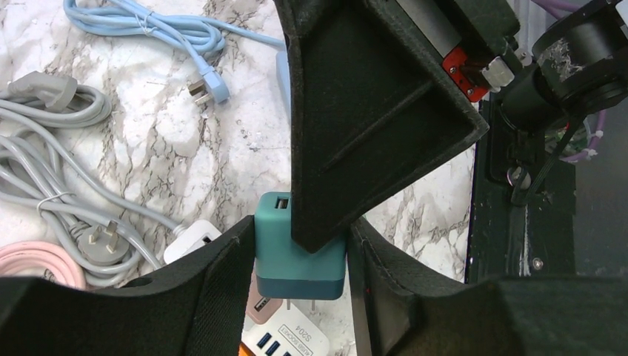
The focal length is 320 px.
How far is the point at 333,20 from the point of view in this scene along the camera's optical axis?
92 mm

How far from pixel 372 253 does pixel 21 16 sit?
1.541 feet

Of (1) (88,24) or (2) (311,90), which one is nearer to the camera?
(2) (311,90)

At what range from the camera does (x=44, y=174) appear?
0.28m

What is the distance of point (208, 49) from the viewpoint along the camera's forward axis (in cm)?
34.4

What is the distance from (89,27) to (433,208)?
426 millimetres

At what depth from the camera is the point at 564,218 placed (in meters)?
0.37

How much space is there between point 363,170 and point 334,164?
0.01 meters

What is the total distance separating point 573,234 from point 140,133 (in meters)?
0.49

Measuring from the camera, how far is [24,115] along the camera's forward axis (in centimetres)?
29.5

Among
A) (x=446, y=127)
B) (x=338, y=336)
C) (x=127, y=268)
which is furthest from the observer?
(x=338, y=336)

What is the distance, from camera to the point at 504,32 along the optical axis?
0.09m

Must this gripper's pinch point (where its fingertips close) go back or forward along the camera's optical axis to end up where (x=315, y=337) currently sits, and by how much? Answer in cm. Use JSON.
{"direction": "forward", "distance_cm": 11.6}

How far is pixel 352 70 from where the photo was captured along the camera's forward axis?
99 mm

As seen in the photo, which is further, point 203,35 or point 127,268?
point 203,35

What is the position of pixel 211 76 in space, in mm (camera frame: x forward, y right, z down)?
(322, -106, -106)

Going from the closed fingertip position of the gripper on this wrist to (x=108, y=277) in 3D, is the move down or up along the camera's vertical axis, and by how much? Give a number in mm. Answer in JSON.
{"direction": "down", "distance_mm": 61}

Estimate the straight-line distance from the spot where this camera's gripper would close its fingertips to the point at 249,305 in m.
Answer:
0.11

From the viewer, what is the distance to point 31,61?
0.34 m

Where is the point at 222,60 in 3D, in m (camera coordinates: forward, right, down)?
(0.370, -0.109, -0.140)

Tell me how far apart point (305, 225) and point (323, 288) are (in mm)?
38

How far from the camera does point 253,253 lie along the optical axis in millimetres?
136

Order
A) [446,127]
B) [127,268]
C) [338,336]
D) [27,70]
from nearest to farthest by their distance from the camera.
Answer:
[446,127]
[127,268]
[338,336]
[27,70]

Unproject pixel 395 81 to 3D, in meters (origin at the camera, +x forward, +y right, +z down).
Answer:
(0.099, 0.024, -0.031)

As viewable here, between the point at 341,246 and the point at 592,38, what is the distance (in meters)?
0.30

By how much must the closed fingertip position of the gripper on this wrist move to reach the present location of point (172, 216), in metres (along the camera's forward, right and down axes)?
(0.158, -0.132, 0.015)

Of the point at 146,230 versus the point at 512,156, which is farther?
the point at 512,156
